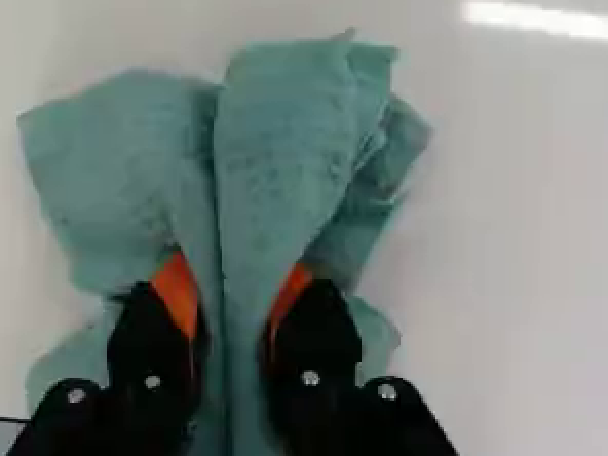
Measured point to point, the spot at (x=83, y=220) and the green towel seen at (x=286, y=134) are 92 mm apart.
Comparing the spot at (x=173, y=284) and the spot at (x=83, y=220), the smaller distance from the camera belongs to the spot at (x=173, y=284).
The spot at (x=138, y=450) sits 108 mm from the camera.
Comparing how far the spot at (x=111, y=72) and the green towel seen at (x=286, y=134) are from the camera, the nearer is the green towel seen at (x=286, y=134).
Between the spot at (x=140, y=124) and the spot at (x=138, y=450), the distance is 124 mm.
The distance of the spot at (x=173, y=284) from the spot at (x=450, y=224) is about 142 mm.
